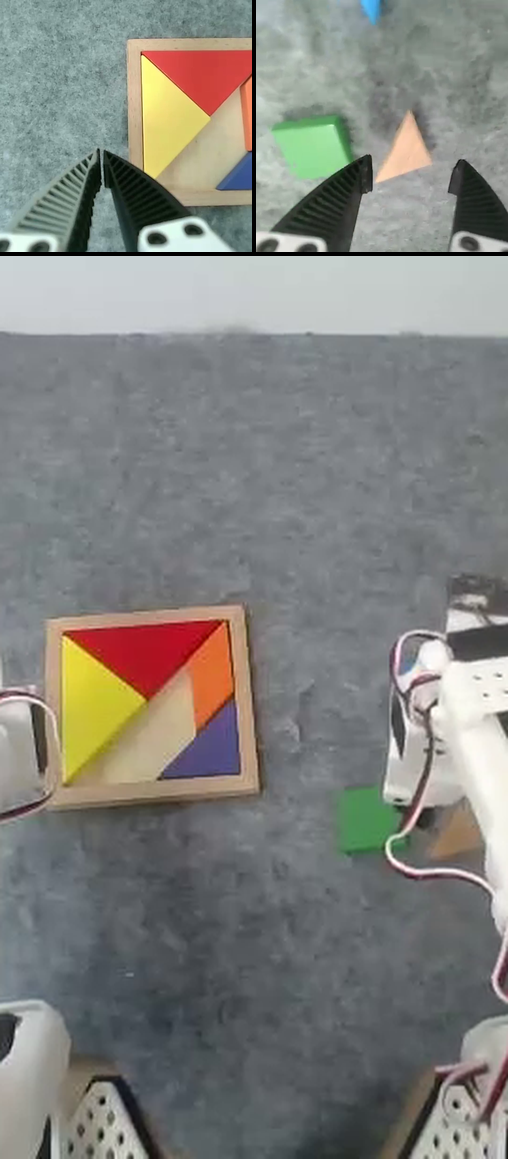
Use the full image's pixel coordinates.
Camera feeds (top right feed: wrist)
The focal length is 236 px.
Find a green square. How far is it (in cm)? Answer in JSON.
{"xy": [312, 144], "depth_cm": 12.1}
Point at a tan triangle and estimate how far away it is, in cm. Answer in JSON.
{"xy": [404, 149], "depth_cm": 13.0}
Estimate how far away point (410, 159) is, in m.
0.133
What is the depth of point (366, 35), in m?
0.104
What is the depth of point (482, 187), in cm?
10.2
